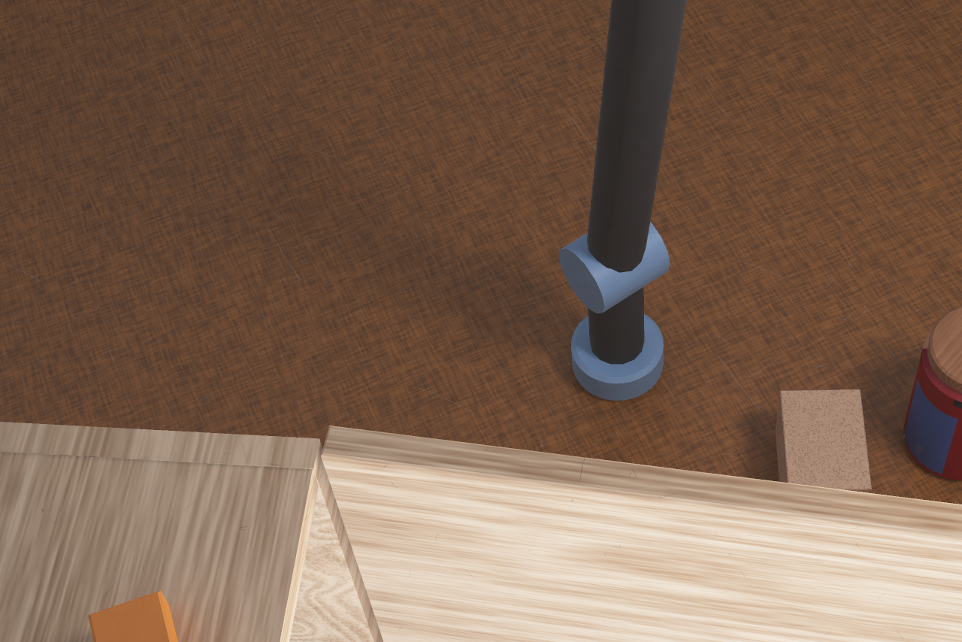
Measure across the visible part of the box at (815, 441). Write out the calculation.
True span ≈ 6.9 cm
Endpoints: (776, 442), (866, 440)
Span in pixels = √((866 - 776)² + (442 - 440)²) = 90 px
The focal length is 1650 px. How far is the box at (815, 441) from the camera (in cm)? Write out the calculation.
Distance from the camera = focal length × true span / span in pixels = 1650 × 6.9 / 90 = 126.5 cm
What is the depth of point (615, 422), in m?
1.387
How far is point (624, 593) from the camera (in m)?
0.704
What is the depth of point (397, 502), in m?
0.673
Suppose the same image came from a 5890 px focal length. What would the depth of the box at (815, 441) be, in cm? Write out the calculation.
Distance from the camera = focal length × true span / span in pixels = 5890 × 6.9 / 90 = 451.6 cm
